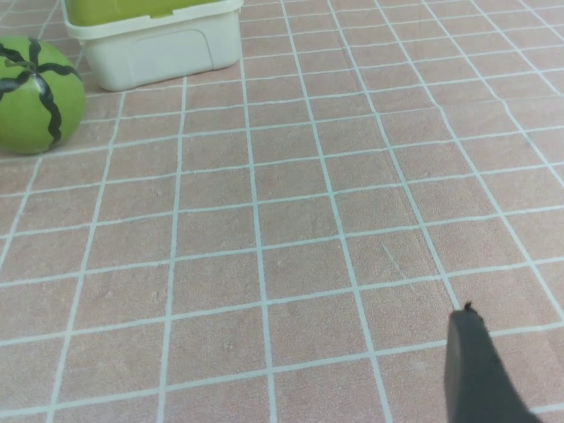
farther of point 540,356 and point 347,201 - point 347,201
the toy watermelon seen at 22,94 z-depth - 13.7 inches
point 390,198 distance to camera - 12.8 inches
